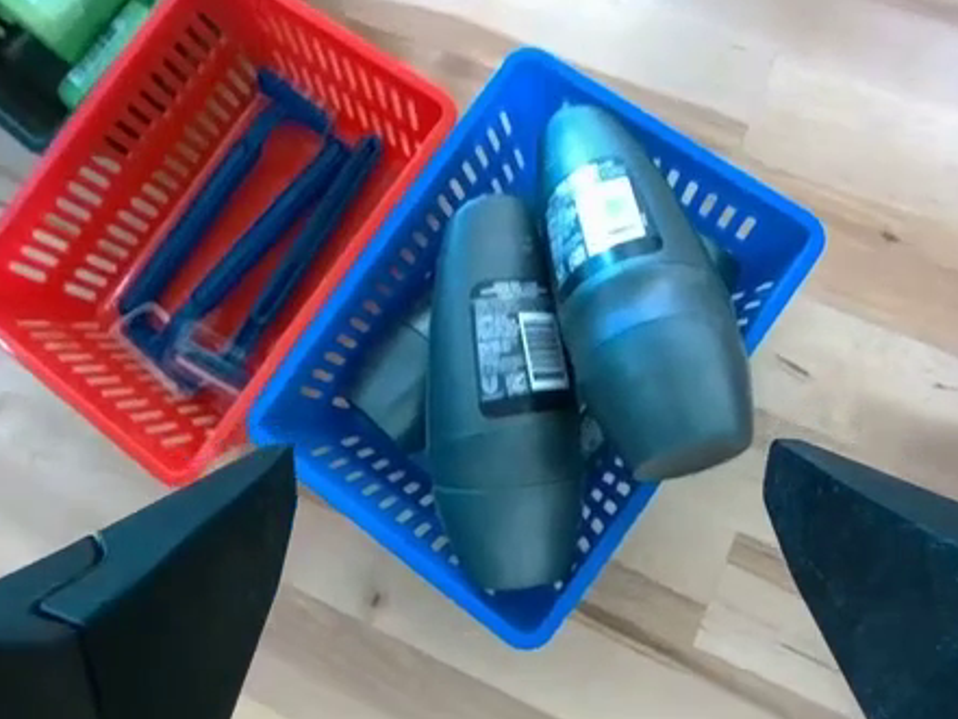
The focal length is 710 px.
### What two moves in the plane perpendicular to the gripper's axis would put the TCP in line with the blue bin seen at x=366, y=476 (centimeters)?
left by 5 cm, down by 6 cm

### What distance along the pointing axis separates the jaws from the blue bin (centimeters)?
around 11 cm

